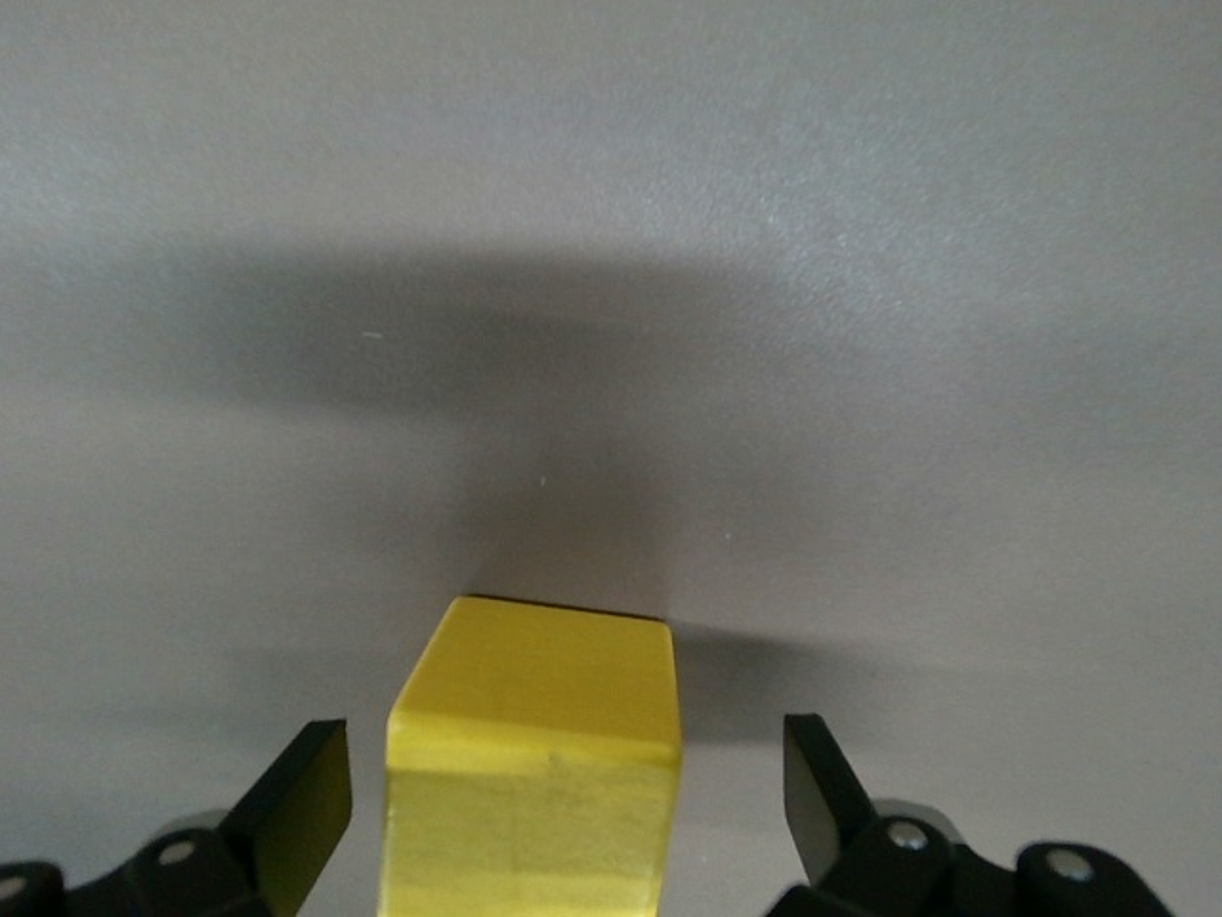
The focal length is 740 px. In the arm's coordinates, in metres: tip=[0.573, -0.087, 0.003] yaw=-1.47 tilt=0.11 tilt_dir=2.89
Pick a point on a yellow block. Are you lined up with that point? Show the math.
Yellow block: at (531, 734)
Spot straight below the gripper: (567, 730)
Error right in the image ≈ -0.002 m
Error up in the image ≈ 0.024 m
Image right, in the arm's axes = (cos(yaw), sin(yaw)) = (cos(-1.47), sin(-1.47)) = (0.101, -0.995)
Image up, in the arm's axes = (-sin(yaw), cos(yaw)) = (0.995, 0.101)
Move = error right × image right + error up × image up = -0.002 × (0.101, -0.995) + 0.024 × (0.995, 0.101) = (0.024, 0.004) m
Target = tip + move = (0.573, -0.087) + (0.024, 0.004) = (0.597, -0.083) m
Length of the move = √(0.024² + 0.004²) = 0.024 m
Lined up (within 0.02 m)? 0.024 ≥ 0.02, so no
